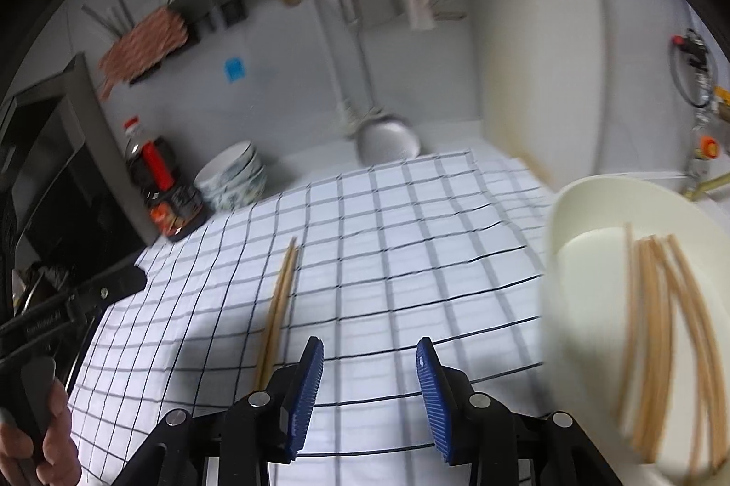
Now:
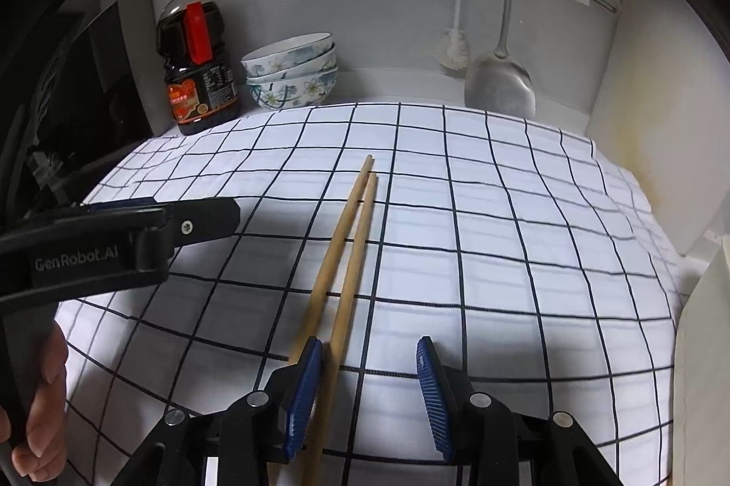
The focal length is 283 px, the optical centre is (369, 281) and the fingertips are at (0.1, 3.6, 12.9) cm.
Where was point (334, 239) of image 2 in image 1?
[271, 299]
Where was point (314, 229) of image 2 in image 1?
[260, 296]
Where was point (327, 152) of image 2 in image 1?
[265, 241]
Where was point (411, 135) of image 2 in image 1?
[318, 209]
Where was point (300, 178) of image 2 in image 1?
[250, 264]
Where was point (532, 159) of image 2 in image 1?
[411, 192]
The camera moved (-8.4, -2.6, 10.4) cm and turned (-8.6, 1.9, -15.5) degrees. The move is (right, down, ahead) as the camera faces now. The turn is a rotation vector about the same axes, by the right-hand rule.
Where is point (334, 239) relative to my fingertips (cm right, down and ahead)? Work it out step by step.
Match in image 1: (271, 299)
Lens distortion: too large to triangulate
Depth by eye ≈ 16.8 cm
Right of the camera = (x − centre x) × depth / focal length = (334 − 369) × 16.8 / 283 = -2.1 cm
Down from the camera = (y − centre y) × depth / focal length = (239 − 281) × 16.8 / 283 = -2.5 cm
Offset = (right, down, depth) − fingertips = (-2.1, -2.5, 16.8) − (0.1, 3.6, 12.9) = (-2.2, -6.1, 3.9) cm
Between the fingers? no
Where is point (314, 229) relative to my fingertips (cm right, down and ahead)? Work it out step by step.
Match in image 1: (260, 296)
Lens distortion: too large to triangulate
Depth by eye ≈ 17.7 cm
Right of the camera ≈ -3.5 cm
Down from the camera ≈ -3.4 cm
Offset = (right, down, depth) − fingertips = (-3.5, -3.4, 17.7) − (0.1, 3.6, 12.9) = (-3.6, -7.0, 4.8) cm
Between the fingers? no
